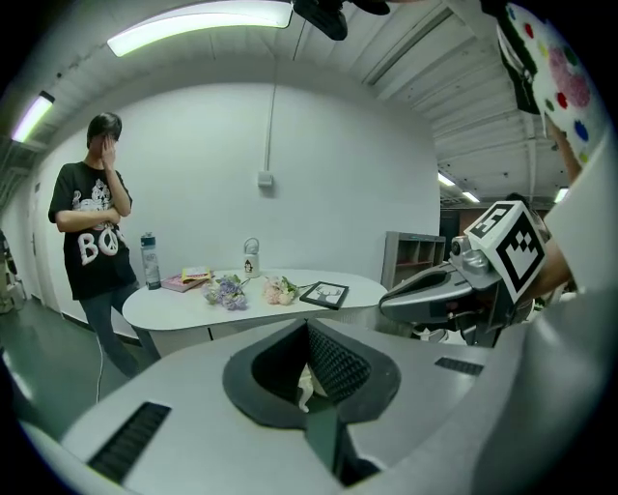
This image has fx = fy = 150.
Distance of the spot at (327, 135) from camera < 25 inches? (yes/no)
No

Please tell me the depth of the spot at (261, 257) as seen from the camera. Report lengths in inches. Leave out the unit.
35.5

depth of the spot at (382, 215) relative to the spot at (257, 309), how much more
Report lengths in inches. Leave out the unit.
25.4

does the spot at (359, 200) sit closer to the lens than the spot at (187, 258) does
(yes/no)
No

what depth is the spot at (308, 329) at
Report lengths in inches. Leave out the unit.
4.1

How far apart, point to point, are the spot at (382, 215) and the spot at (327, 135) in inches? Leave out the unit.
29.4

